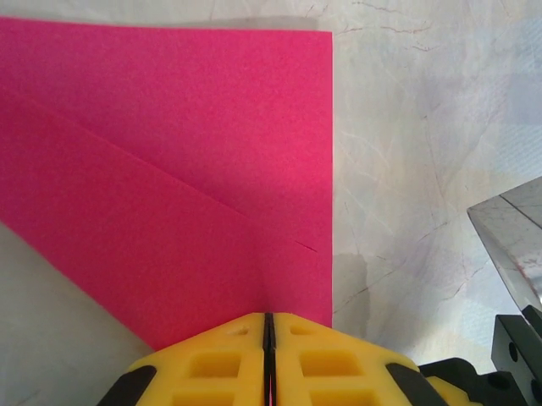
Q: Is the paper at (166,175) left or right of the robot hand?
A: left
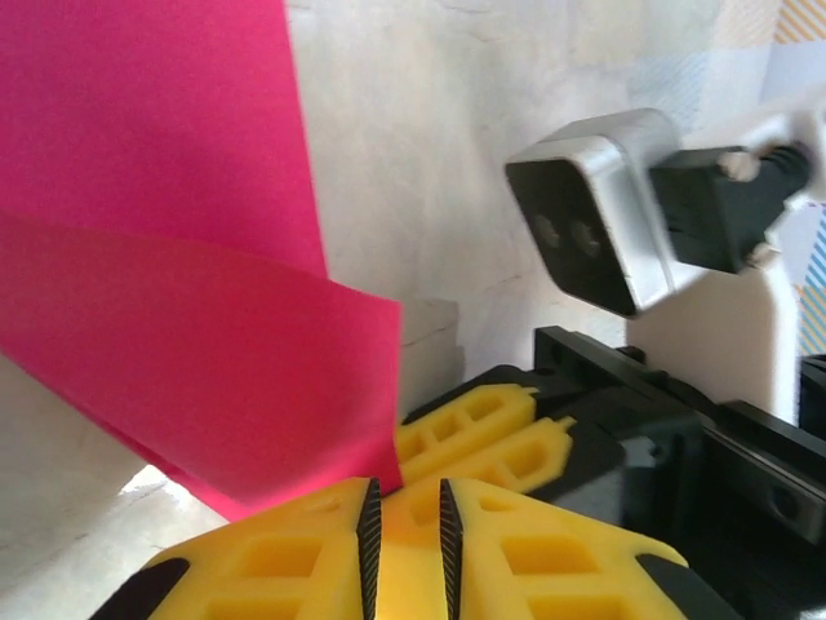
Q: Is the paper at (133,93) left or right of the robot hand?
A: left
